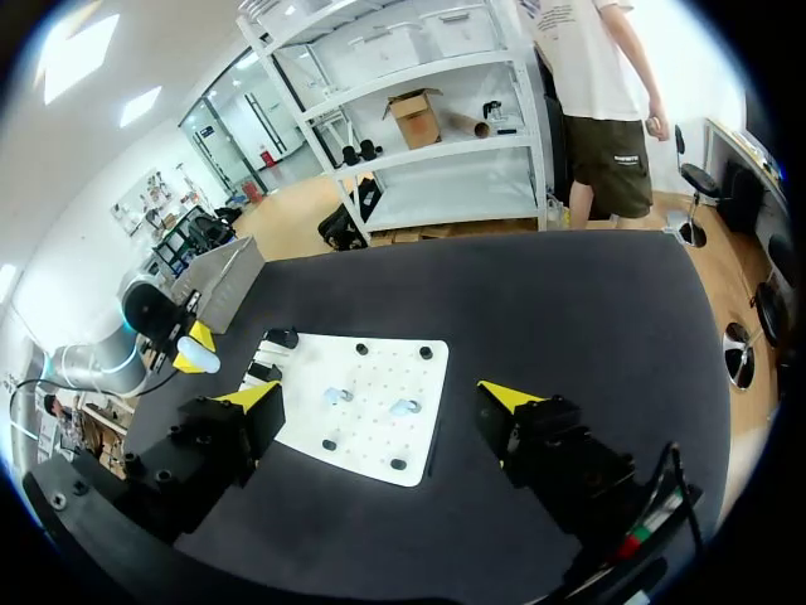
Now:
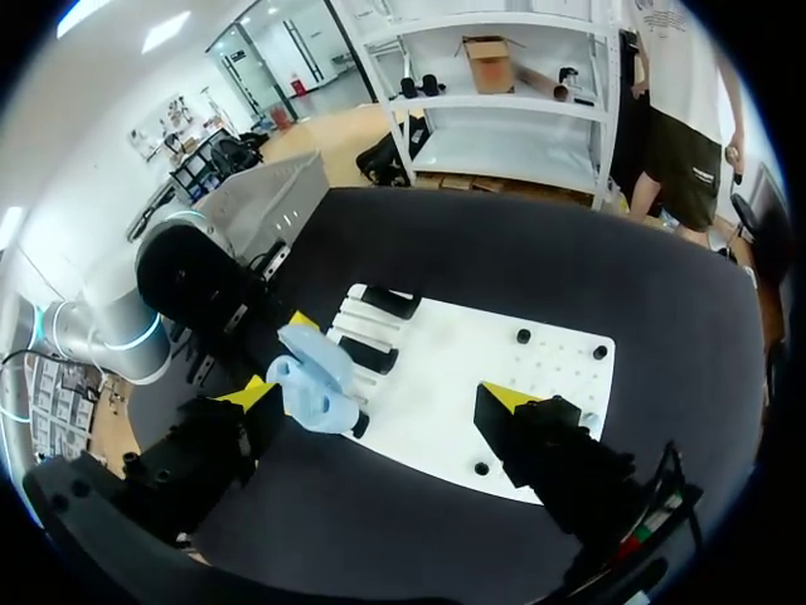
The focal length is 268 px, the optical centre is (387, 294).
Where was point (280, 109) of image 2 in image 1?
[250, 182]
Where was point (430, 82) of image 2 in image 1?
[367, 147]
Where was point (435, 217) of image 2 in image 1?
[325, 276]
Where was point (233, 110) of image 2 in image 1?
[207, 185]
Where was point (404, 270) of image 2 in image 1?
[299, 319]
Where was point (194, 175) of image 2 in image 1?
[175, 251]
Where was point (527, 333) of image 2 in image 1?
[363, 349]
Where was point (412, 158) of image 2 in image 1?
[365, 220]
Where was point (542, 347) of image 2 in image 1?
[379, 359]
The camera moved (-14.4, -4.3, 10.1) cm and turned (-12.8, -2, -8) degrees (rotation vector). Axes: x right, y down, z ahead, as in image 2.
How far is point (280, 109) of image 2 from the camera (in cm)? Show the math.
Match in image 1: (250, 182)
Lens distortion: too large to triangulate
Depth by eye ≈ 324.2 cm
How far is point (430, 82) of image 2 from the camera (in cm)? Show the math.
Match in image 1: (367, 147)
Lens distortion: too large to triangulate
Depth by eye ≈ 98.1 cm
